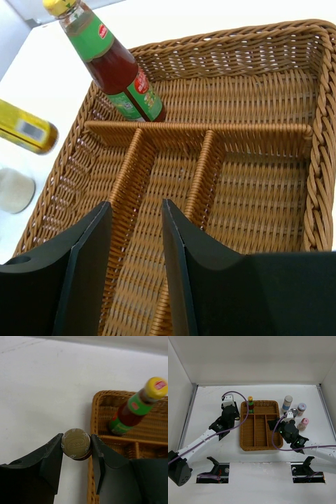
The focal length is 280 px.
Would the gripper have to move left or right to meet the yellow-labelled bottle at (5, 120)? Left, no doubt.
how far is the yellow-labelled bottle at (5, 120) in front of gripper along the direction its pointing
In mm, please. Around 144 mm forward.
